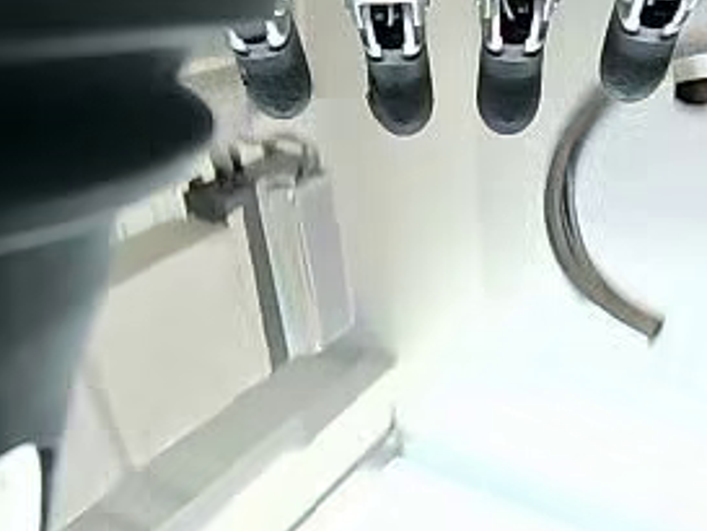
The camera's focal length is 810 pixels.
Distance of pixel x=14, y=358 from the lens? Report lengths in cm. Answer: 6.6 cm.
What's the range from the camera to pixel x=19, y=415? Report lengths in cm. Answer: 6.9 cm.
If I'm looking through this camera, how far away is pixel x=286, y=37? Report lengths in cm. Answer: 17.4 cm.
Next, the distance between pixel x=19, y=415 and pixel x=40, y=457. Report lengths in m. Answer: 0.008 m.
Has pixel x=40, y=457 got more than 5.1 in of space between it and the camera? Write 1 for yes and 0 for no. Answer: 0
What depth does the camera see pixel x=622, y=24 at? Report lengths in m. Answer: 0.154 m.
